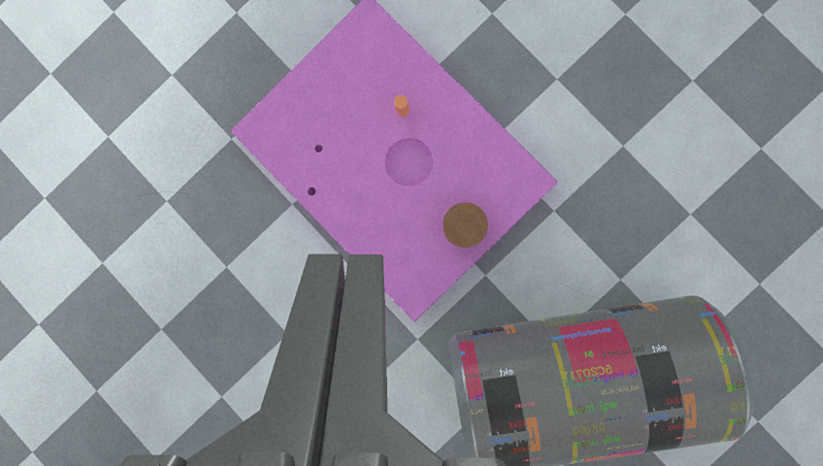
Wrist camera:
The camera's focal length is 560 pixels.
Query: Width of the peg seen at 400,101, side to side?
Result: 7 mm.
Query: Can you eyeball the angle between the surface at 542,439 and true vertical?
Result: 70 degrees.
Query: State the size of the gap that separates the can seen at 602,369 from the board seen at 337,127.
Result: 21 mm.
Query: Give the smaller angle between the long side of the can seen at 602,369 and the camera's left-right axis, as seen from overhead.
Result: 10 degrees.
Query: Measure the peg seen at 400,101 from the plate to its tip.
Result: 18 mm.
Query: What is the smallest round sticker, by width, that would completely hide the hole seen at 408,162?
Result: 25 mm.
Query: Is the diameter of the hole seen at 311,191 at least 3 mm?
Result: Yes.
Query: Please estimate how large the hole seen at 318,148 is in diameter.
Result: 4 mm.
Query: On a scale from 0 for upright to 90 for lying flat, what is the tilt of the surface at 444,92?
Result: 90 degrees.
